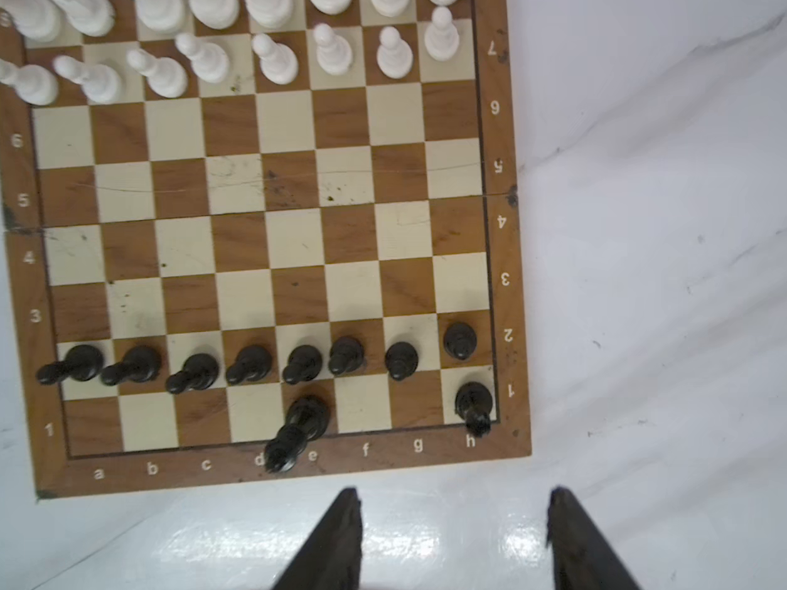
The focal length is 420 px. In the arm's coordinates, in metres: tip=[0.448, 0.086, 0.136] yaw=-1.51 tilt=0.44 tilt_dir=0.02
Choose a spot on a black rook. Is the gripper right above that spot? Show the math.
Black rook: pixel (474, 400)
Where the gripper would land: (443, 377)
Offset right in the picture ≈ 0.014 m
Offset up in the picture ≈ -0.008 m
Picture right, in the arm's axes = (cos(yaw), sin(yaw)) = (cos(-1.51), sin(-1.51)) = (0.061, -0.998)
Picture up, in the arm's axes = (-sin(yaw), cos(yaw)) = (0.998, 0.061)
Move = offset right × picture right + offset up × picture up = 0.014 × (0.061, -0.998) + (-0.008) × (0.998, 0.061) = (-0.007, -0.014) m
Target = tip + move = (0.448, 0.086) + (-0.007, -0.014) = (0.441, 0.072) m
Length of the move = √((-0.007)² + (-0.014)²) = 0.016 m
Lined up (within 0.02 m)? 0.016 < 0.02, so yes
